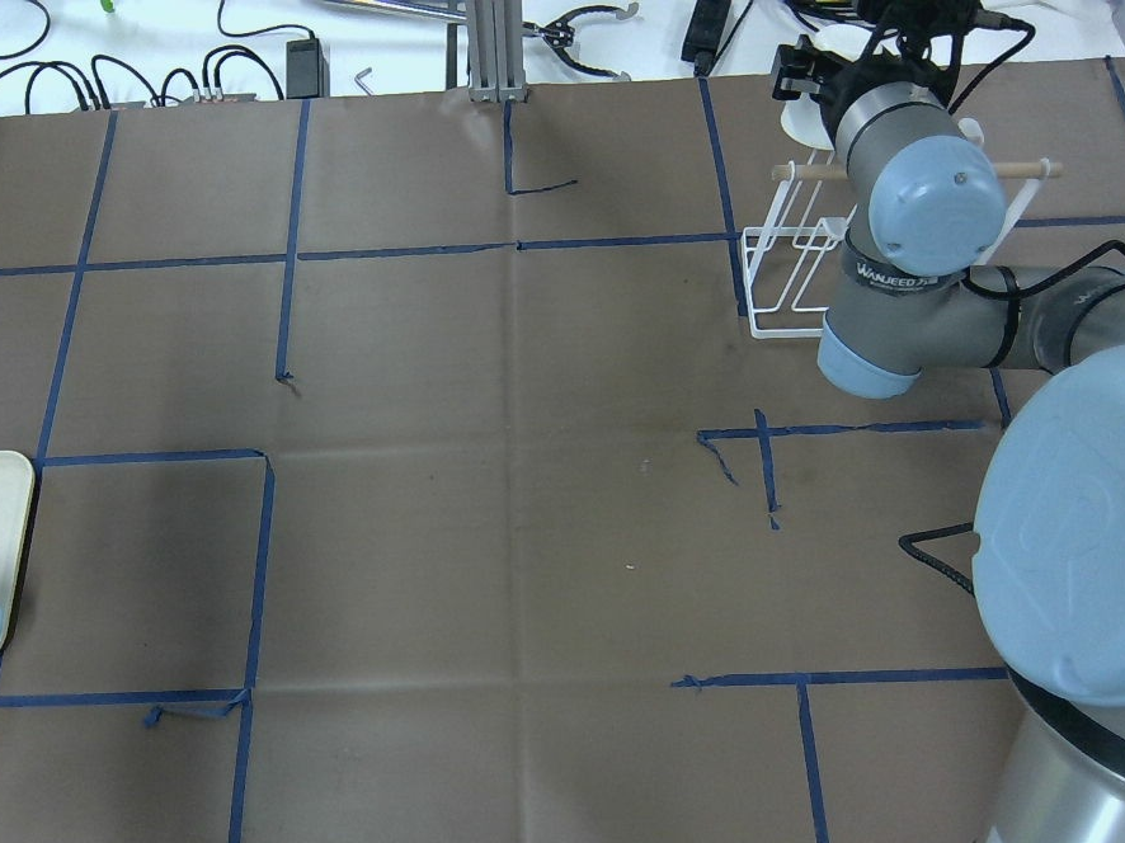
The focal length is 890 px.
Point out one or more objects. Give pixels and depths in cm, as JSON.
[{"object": "black power adapter", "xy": [307, 70], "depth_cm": 120.5}, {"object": "aluminium frame post", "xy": [494, 27], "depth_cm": 97.0}]
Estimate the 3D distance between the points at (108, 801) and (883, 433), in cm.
78.8
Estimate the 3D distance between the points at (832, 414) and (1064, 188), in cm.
40.1
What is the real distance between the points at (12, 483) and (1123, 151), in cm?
124.6
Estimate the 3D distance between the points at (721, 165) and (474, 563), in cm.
54.1
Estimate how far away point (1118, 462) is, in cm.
26.9
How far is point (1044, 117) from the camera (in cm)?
101.2
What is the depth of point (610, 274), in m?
0.95
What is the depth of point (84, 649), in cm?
82.4
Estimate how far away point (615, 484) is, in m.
0.86
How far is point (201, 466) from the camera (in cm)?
89.5
